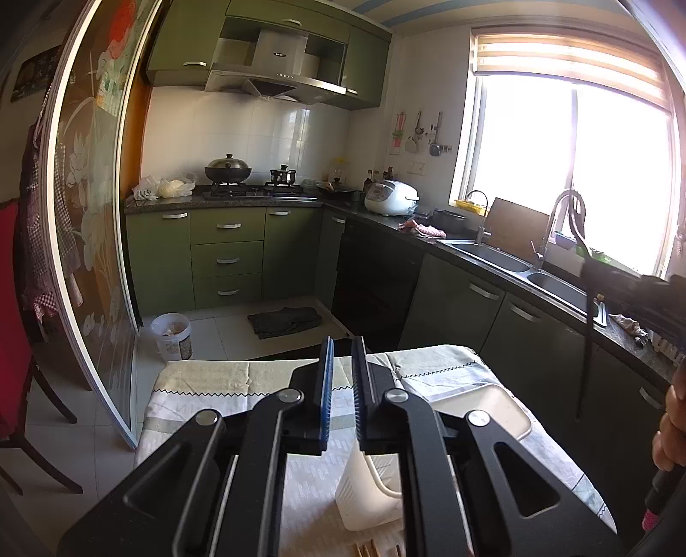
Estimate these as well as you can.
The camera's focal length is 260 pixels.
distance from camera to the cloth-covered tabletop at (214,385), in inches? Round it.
13 inches.
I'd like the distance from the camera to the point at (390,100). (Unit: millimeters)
1703 millimeters.
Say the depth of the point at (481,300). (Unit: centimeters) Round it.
86 centimeters.
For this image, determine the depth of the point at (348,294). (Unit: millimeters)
1578 millimeters.
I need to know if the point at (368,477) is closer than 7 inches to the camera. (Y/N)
Y.
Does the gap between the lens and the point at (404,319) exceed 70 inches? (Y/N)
N.
